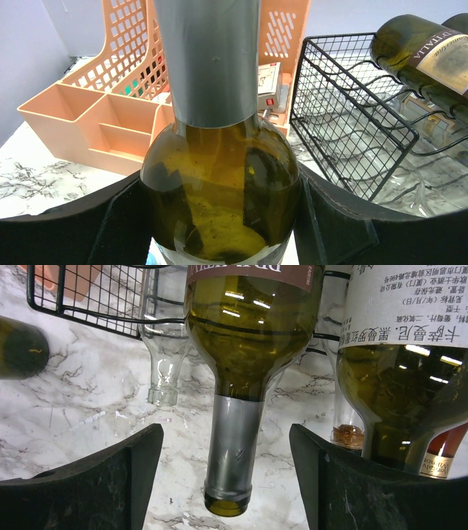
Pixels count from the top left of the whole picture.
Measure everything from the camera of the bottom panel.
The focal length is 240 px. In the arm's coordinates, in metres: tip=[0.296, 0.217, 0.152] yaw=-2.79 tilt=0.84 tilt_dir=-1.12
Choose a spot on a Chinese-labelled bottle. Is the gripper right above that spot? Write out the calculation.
Chinese-labelled bottle: at (403, 347)
Going straight down, the gripper lands at: (226, 429)
Offset right in the picture ≈ 0.082 m
Offset up in the picture ≈ 0.041 m
Picture right, in the arm's axes = (cos(yaw), sin(yaw)) = (cos(-2.79), sin(-2.79)) = (-0.939, -0.344)
Picture up, in the arm's axes = (-sin(yaw), cos(yaw)) = (0.344, -0.939)
Move = offset right · picture right + offset up · picture up = 0.082 · (-0.939, -0.344) + 0.041 · (0.344, -0.939) = (-0.063, -0.067) m
Target = tip + move = (0.296, 0.217) + (-0.063, -0.067) = (0.233, 0.150) m
Length of the move = √((-0.063)² + (-0.067)²) = 0.092 m
Lined up (within 0.02 m)? 0.092 ≥ 0.02, so no
